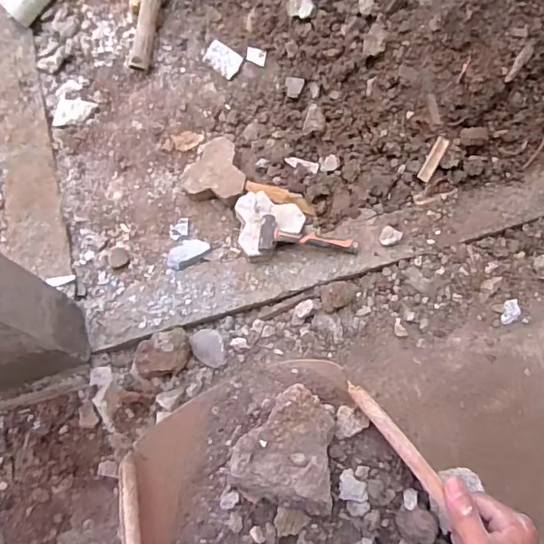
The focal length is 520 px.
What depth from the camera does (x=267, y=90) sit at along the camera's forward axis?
64.71 inches

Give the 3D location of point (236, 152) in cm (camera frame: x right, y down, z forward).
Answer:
(-10.0, -37.0, 164.1)

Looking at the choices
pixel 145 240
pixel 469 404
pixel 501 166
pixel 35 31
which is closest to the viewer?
pixel 469 404

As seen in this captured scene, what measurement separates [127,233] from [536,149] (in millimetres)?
1270

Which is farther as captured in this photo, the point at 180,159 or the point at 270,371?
the point at 180,159

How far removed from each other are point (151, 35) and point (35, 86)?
45.7 cm

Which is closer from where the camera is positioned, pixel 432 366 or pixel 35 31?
pixel 432 366

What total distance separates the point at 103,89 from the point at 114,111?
0.101 metres

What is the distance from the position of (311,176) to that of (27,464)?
42.84 inches

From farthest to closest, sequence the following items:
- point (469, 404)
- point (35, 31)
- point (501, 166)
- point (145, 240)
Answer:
point (35, 31) > point (145, 240) > point (501, 166) > point (469, 404)

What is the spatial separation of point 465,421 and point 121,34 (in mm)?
1675

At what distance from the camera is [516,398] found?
132.4cm

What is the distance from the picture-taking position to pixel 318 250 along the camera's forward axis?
1507 millimetres

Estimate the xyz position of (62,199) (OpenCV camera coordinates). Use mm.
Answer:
(-645, -227, 1732)

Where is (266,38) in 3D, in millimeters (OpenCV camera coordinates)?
(-7, -730, 1650)

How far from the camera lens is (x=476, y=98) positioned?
140.3 centimetres

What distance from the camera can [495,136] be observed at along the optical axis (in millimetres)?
1468

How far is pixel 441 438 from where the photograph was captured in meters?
1.324

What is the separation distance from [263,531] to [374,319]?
1.008m

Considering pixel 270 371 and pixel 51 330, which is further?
pixel 51 330

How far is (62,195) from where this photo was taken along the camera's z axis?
174.1 cm

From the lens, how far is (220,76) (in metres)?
1.681

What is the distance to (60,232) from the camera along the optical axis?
5.526 ft
